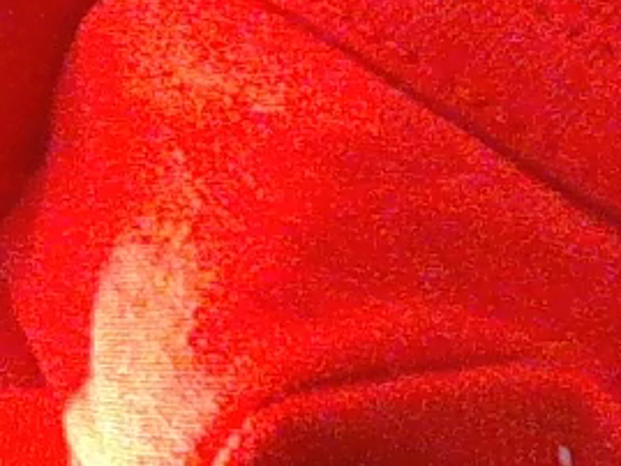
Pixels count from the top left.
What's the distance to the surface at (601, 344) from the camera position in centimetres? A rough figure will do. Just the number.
7
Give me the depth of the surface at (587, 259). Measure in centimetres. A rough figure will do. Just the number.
7
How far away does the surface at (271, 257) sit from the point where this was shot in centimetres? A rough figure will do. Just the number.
7
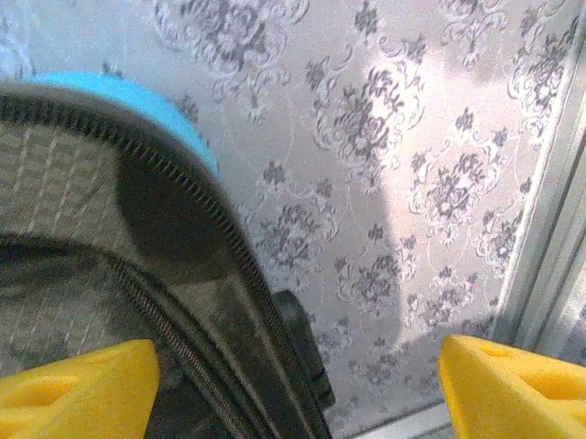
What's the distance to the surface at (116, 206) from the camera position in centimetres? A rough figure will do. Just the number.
9
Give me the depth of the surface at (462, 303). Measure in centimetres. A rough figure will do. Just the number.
32
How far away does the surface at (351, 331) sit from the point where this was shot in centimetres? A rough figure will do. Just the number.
30
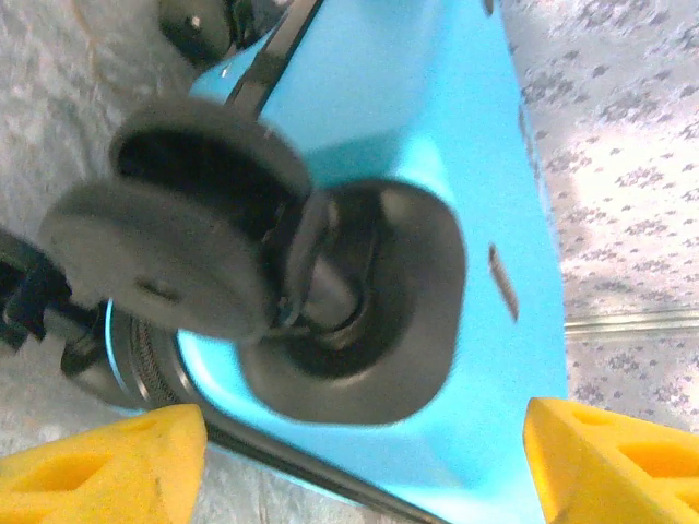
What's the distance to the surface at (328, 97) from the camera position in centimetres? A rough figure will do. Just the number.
17
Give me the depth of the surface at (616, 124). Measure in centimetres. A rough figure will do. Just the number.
44
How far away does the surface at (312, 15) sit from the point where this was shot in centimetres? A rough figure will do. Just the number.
24
